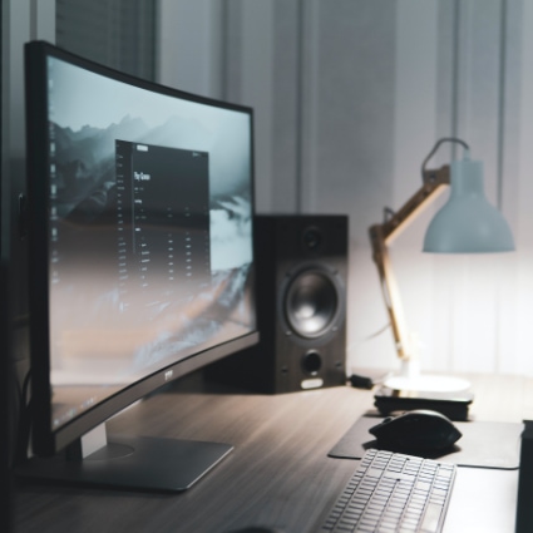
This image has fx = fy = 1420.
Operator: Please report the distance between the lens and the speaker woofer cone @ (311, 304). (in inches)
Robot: 97.0 in
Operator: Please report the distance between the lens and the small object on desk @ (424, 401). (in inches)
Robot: 87.8 in
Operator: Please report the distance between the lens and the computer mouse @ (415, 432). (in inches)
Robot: 78.5 in
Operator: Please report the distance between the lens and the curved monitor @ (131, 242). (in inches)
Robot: 71.7 in
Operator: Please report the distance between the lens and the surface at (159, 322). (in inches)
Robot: 75.1 in
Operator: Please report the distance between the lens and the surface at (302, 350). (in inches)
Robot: 95.2 in
